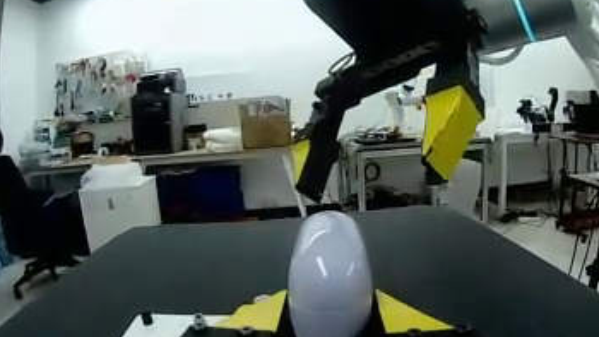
the box @ (264, 117)_width (m) = 0.3
the box @ (264, 117) camera depth (m) = 2.4
